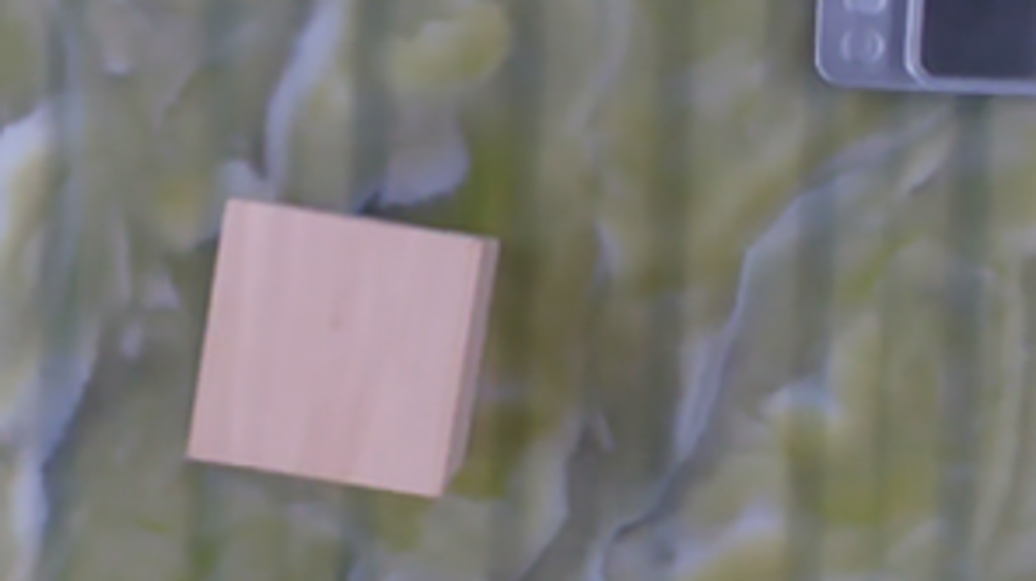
Operator: Would cropping away the left half of the photo leave the block at <341, 348> in it?
Robot: no
Operator: Moving sideways, through which edge could the block at <341, 348> leave the frame after the shorter trip: right or left?
Robot: left
